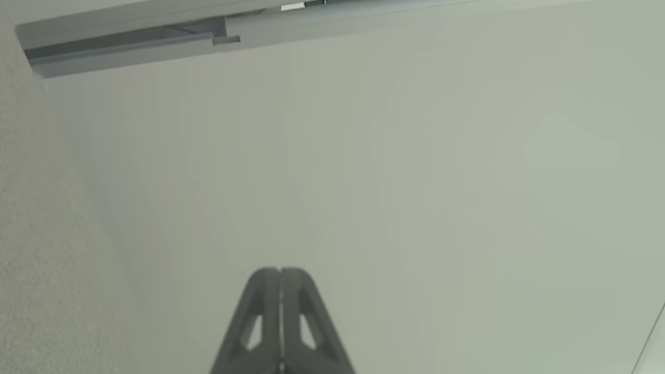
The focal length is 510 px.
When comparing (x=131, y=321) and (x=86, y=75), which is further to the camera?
(x=86, y=75)

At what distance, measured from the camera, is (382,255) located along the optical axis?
87.0 centimetres

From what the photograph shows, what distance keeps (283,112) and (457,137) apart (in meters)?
0.260

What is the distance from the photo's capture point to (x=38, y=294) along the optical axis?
0.281 metres

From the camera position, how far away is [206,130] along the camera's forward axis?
0.706m

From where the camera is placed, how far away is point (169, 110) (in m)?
0.682

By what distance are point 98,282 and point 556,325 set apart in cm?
92.1

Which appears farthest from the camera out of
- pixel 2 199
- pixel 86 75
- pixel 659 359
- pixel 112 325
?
pixel 659 359

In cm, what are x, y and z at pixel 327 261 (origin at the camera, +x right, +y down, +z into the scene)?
(-0.7, 12.7, 86.1)

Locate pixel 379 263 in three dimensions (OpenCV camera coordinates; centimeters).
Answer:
(8.2, 13.3, 87.9)

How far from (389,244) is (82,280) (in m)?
0.580

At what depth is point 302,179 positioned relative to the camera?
77.1cm

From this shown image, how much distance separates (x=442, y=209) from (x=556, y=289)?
12.53 inches

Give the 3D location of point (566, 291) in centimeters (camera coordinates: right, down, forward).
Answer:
(44.2, 19.9, 97.6)

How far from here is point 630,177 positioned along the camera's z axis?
2.806 feet

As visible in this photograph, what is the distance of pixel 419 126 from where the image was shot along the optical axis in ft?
2.476

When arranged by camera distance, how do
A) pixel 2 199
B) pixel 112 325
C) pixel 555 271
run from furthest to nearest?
pixel 555 271
pixel 112 325
pixel 2 199

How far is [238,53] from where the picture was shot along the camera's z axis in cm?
66.0

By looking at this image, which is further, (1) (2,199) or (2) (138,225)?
(2) (138,225)

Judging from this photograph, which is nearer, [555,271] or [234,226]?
[234,226]

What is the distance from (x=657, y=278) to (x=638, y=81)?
0.431m

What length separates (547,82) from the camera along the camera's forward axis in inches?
29.50

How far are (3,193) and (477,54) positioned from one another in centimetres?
60.8
